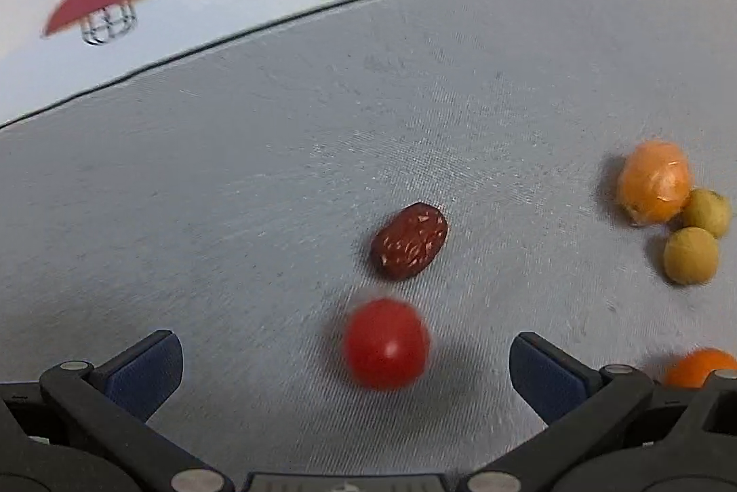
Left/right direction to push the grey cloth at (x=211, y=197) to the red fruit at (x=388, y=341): right.
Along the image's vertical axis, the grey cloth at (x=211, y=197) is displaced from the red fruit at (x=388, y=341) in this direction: up.
